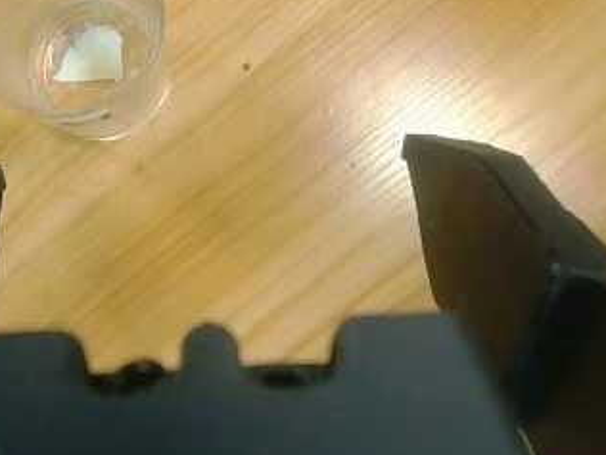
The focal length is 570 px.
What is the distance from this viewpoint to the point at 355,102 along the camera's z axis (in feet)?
0.90

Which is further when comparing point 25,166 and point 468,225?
point 25,166

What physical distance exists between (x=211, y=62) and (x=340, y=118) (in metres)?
0.07

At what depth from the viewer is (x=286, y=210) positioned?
27.0 centimetres

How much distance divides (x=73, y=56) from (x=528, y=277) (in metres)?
0.23

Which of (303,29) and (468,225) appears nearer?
(468,225)

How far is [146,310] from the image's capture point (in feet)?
0.85

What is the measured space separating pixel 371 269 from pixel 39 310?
6.18 inches

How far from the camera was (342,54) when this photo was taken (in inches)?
10.72

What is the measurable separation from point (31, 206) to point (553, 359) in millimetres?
229

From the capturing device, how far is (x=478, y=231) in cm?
10.1

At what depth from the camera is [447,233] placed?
0.372 ft

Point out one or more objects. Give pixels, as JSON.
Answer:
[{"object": "clear tumbler", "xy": [54, 20]}]

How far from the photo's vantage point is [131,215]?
10.15 inches

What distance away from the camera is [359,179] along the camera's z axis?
275mm

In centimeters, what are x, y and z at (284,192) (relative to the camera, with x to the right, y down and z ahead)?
(-0.9, -1.6, 26.9)

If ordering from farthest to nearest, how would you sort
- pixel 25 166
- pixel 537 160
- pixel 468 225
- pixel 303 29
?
pixel 537 160
pixel 303 29
pixel 25 166
pixel 468 225

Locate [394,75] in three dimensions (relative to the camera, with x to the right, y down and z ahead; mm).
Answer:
(42, -71, 277)
